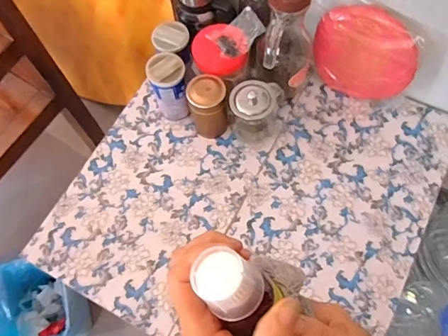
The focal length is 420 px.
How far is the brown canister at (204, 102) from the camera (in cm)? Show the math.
Edge pixels: (205, 74), (208, 138)
Real size ~ 11.3 cm
Apparent size = sqrt((208 - 205)**2 + (138 - 74)**2) = 64 px
Depth = focal length * real size / apparent size = 420 * 11.3 / 64 = 74.2 cm
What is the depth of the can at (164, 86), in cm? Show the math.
Edge pixels: (165, 52), (170, 120)
Real size ~ 12.1 cm
Apparent size = sqrt((170 - 165)**2 + (120 - 52)**2) = 68 px
Depth = focal length * real size / apparent size = 420 * 12.1 / 68 = 74.7 cm
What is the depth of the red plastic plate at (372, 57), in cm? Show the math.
Edge pixels: (313, 52), (418, 52)
Real size ~ 18.3 cm
Apparent size = 418 - 313 = 105 px
Depth = focal length * real size / apparent size = 420 * 18.3 / 105 = 73.2 cm
